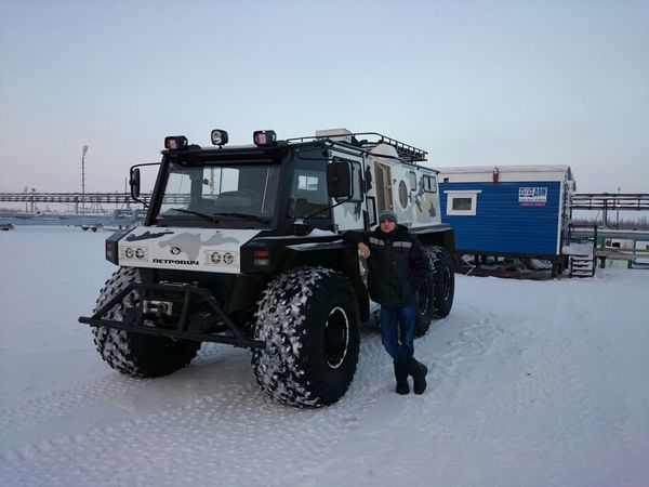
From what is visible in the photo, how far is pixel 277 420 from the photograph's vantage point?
4.13 metres

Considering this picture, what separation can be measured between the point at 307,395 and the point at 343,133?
3810 mm

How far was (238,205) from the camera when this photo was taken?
15.7 ft

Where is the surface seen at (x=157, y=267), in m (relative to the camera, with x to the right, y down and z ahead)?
(-1.50, 0.22, 4.46)

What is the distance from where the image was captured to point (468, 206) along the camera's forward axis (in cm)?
1538

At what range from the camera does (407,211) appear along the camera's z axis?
7.35 metres

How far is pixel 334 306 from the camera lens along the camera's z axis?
4543 mm

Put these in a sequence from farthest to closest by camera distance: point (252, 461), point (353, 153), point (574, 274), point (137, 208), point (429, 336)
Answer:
point (137, 208), point (574, 274), point (429, 336), point (353, 153), point (252, 461)

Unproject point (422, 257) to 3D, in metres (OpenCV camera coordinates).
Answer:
(0.94, 0.13, 4.78)

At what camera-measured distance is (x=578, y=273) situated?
14.3 meters

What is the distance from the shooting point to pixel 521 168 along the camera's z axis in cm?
1460

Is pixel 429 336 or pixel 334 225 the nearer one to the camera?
pixel 334 225

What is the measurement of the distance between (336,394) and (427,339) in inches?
106

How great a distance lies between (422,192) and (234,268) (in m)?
4.85

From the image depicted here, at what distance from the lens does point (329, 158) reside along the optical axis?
5.14 metres

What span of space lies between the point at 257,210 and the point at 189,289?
100cm

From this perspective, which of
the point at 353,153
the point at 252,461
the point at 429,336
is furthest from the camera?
the point at 429,336

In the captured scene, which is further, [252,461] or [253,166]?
[253,166]

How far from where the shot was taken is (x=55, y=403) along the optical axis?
4406 mm

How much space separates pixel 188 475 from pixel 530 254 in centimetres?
1316

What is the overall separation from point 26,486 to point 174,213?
8.80 ft

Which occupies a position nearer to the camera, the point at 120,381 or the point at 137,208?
the point at 120,381

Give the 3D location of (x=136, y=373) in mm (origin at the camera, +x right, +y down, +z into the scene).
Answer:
(-1873, 1301, 4973)
